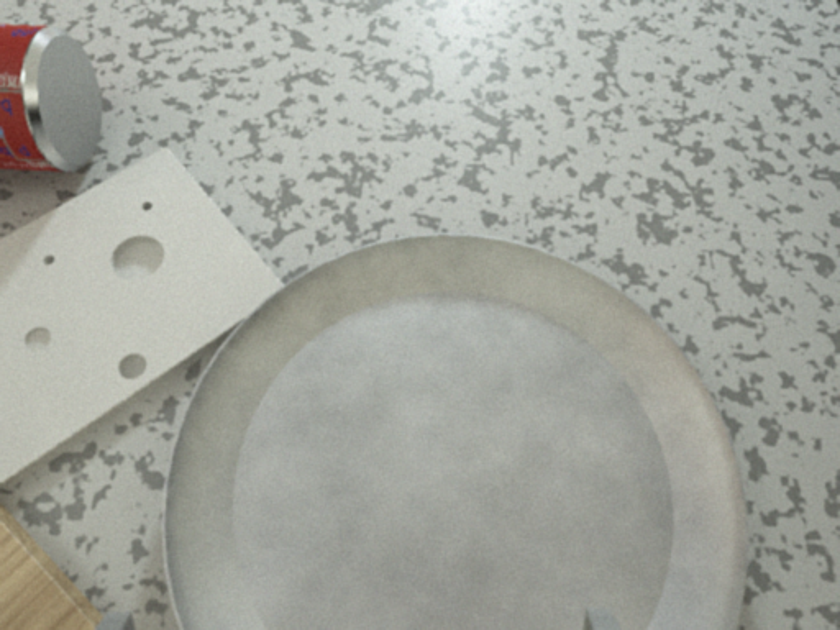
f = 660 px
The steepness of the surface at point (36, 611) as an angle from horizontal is 0 deg.
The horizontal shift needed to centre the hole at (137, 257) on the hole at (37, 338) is 6 cm.
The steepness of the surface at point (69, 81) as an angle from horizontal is 90 deg.
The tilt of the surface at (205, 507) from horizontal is 27 deg.
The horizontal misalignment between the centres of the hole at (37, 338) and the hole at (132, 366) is 5 cm.
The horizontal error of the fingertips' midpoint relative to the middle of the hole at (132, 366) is 17 cm.
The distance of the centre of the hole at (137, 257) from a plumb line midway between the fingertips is 22 cm.
